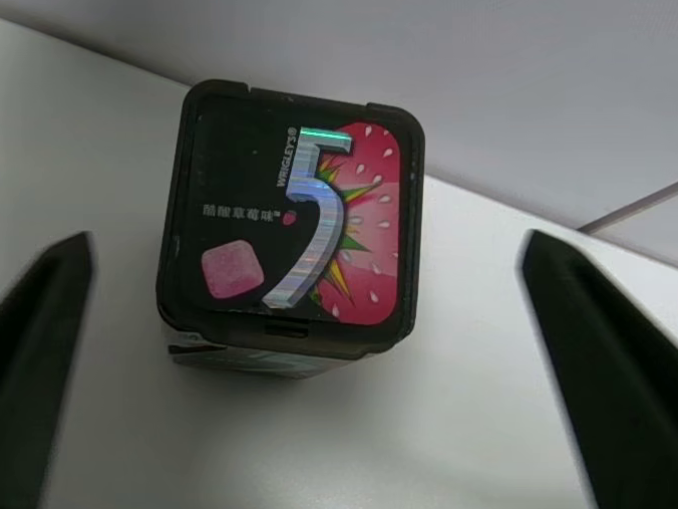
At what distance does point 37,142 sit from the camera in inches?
6.77

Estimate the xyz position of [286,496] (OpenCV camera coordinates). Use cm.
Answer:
(-1.4, 6.2, 16.6)

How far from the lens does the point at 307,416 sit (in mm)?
173

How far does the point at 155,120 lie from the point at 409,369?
0.328 ft

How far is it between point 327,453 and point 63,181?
10.2 centimetres

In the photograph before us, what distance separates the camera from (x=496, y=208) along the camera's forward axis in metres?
0.206

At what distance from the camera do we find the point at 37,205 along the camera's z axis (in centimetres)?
16.8

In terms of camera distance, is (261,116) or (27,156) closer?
(261,116)

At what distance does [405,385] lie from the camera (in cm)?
18.4

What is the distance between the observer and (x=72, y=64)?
180mm

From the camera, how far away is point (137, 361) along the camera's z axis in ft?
0.539

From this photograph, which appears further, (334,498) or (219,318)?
(334,498)

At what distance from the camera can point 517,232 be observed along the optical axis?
206 millimetres

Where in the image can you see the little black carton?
(292, 231)

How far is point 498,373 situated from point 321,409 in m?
0.054

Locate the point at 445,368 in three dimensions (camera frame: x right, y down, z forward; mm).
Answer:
(29, 32, 188)

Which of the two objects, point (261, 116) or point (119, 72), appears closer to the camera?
point (261, 116)
